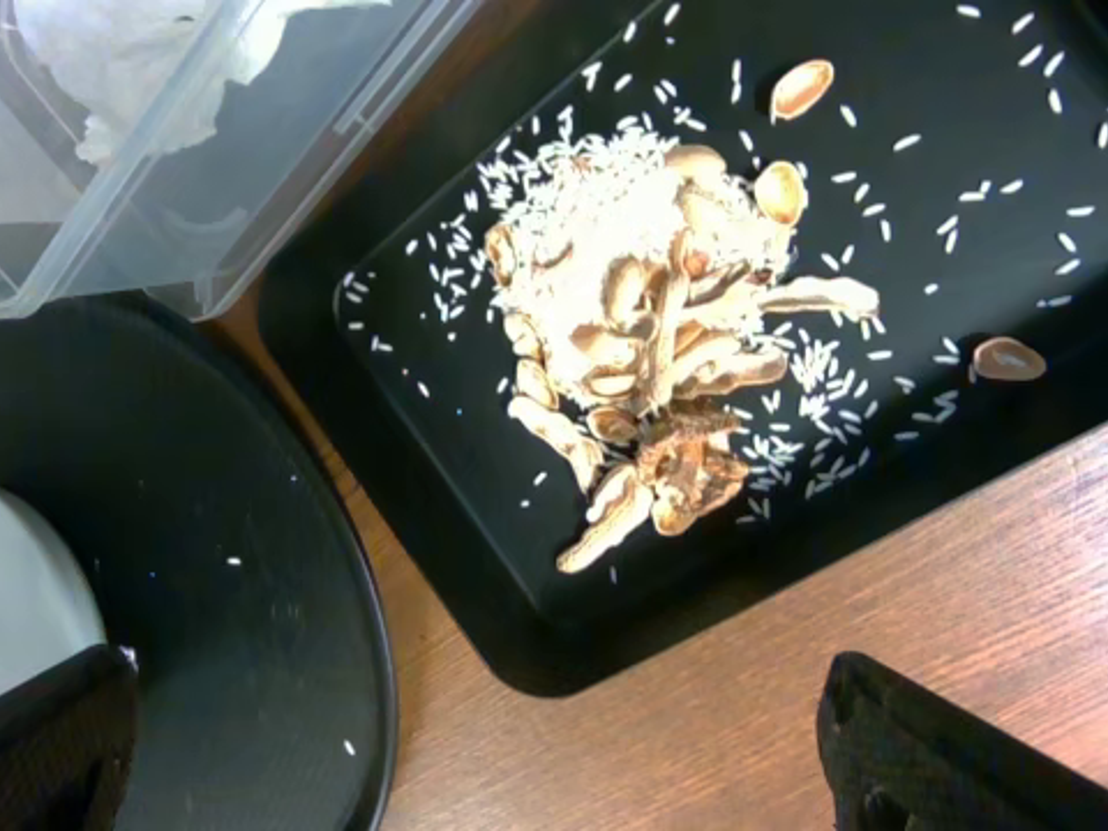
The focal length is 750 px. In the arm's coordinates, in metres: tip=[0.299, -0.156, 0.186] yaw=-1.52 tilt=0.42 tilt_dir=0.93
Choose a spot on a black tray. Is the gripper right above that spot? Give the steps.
Black tray: at (446, 460)
Spot straight below the gripper: (638, 441)
Error right in the image ~ -0.078 m
Error up in the image ~ -0.017 m
Image right, in the arm's axes = (cos(yaw), sin(yaw)) = (cos(-1.52), sin(-1.52)) = (0.051, -0.999)
Image up, in the arm's axes = (-sin(yaw), cos(yaw)) = (0.999, 0.051)
Move = error right * image right + error up * image up = -0.078 * (0.051, -0.999) + (-0.017) * (0.999, 0.051) = (-0.021, 0.077) m
Goal = tip + move = (0.299, -0.156) + (-0.021, 0.077) = (0.278, -0.079) m
Distance to move = sqrt((-0.021)**2 + 0.077**2) = 0.080 m
Lined up (within 0.02 m)? 0.080 >= 0.02, so no
